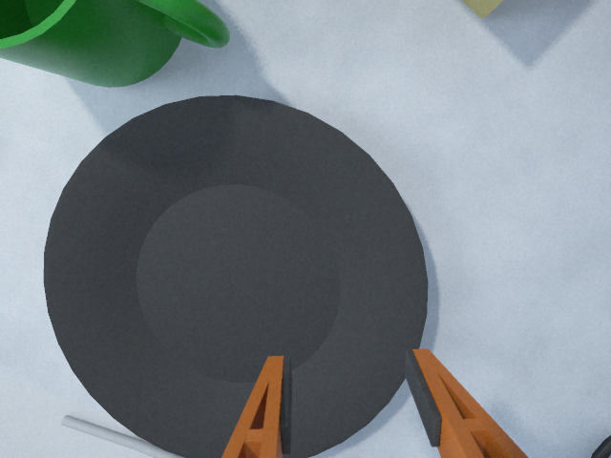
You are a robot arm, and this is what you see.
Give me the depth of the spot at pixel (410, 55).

That's 20.2 cm.

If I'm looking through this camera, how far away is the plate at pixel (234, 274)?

I'd say 22.6 cm.

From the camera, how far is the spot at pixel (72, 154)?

Somewhere near 22.4 cm.

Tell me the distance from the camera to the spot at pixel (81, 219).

The spot at pixel (81, 219) sits about 21.3 cm away.

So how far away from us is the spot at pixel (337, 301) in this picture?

About 22.4 cm.

